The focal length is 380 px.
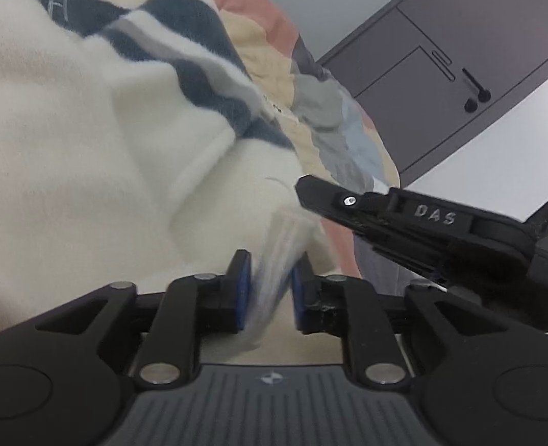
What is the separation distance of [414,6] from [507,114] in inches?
31.41

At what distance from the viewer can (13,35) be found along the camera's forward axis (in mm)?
163

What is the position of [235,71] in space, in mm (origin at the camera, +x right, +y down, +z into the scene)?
(-38, -147, 352)

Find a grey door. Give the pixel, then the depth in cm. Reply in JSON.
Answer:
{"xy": [504, 40], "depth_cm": 115.3}

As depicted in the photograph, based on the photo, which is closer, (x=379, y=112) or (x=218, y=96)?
(x=218, y=96)

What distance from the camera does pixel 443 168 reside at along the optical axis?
48.07 inches

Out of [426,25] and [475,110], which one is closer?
[475,110]

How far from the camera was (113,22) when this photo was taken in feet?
0.967

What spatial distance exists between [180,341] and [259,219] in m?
0.228

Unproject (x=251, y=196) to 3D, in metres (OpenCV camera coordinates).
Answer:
(-0.018, -0.021, 0.307)

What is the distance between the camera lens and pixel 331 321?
4.13 inches

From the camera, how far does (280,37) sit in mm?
672

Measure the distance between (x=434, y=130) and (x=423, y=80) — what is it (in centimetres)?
25.3

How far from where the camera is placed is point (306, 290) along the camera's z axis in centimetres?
11.3

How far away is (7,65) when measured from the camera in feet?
0.528

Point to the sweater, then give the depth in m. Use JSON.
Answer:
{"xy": [35, 116], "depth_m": 0.174}

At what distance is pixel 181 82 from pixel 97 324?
256 mm

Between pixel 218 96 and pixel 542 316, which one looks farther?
pixel 218 96

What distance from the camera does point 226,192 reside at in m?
0.292
